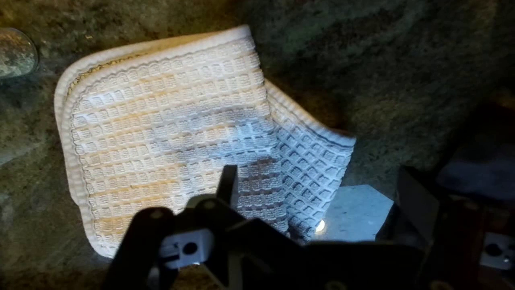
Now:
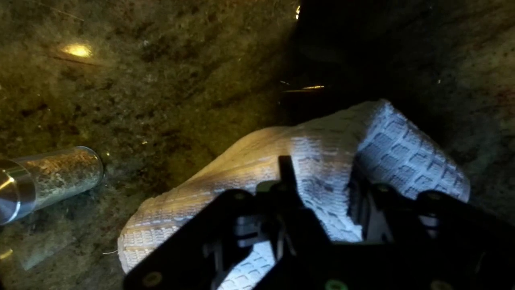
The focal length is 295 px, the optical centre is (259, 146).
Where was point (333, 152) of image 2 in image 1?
moved
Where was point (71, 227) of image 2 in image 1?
[21, 115]
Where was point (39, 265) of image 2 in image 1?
[0, 155]
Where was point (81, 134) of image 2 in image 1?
[6, 15]
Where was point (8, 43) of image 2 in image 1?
out of view
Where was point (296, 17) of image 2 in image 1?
out of view
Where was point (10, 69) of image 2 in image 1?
out of view
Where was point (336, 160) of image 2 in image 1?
moved
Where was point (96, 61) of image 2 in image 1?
out of view
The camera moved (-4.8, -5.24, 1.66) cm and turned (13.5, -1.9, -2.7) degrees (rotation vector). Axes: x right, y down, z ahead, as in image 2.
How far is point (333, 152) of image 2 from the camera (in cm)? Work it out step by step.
In image 1: it moved, so can't triangulate
Depth ≈ 14.9 cm
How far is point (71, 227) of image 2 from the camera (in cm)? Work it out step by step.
In image 1: (21, 115)
Lens distortion: small
Without the rotation = (21, 115) rotated by (-13.5, 1.9, 2.7) degrees = (37, 174)
Parallax in y = 174 − 227 = -53 px
Pixels from centre = 174 − 146 = 28 px
Depth = (focal length × move down − pixels from centre × move ahead) / parallax = (295 × (-5.24) − 28 × 1.66) / (-53) = (-1545.8 − 46.48) / (-53) = -1592.28 / (-53) = 30.0 cm
